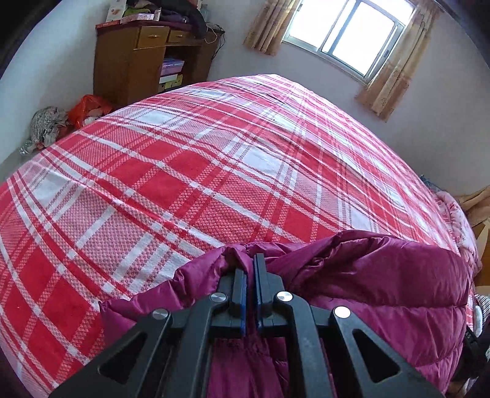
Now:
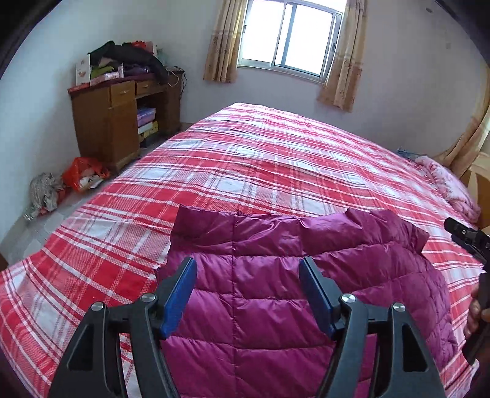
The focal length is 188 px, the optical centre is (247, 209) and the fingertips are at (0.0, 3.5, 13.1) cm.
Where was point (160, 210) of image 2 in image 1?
[142, 175]
